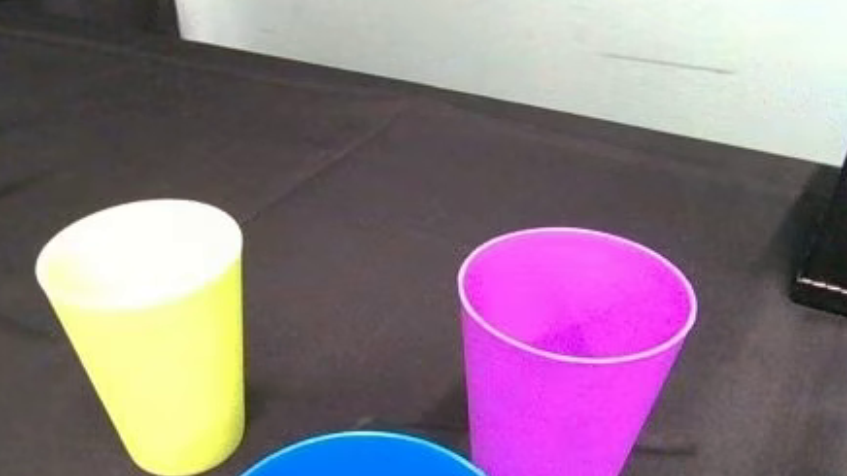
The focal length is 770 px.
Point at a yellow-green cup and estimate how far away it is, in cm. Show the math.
Location: (140, 278)
Edges: (138, 203), (141, 467)
Size in pixels = sqrt((141 - 138)^2 + (467 - 203)^2) = 264 px
Physical size ≈ 9.3 cm
Depth = focal length * physical size / size in pixels = 770 * 9.3 / 264 = 27.1 cm
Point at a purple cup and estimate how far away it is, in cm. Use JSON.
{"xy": [575, 315], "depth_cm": 25.0}
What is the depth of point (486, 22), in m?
0.799
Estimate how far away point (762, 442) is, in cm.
27.5
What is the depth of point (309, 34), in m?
0.944
